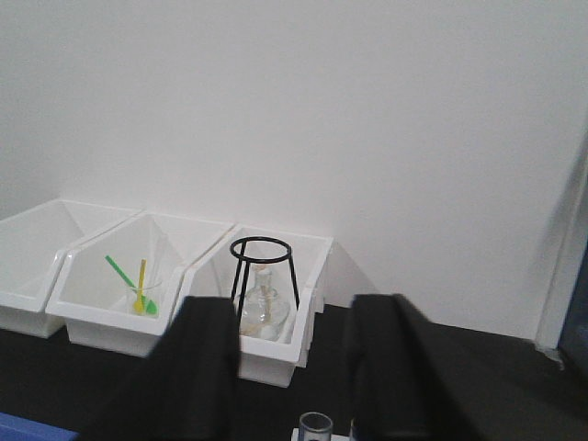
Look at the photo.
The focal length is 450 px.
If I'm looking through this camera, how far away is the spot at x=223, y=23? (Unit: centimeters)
Roughly 64.2 centimeters from the viewpoint.
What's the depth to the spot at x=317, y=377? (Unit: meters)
Roughly 0.552 meters from the viewpoint.
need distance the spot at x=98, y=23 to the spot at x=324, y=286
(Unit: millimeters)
My estimate is 518 millimeters.
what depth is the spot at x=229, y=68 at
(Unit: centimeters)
The spot at x=229, y=68 sits about 65.8 centimeters away.
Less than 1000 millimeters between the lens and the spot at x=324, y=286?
Yes
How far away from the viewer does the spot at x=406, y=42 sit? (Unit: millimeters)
599 millimeters.
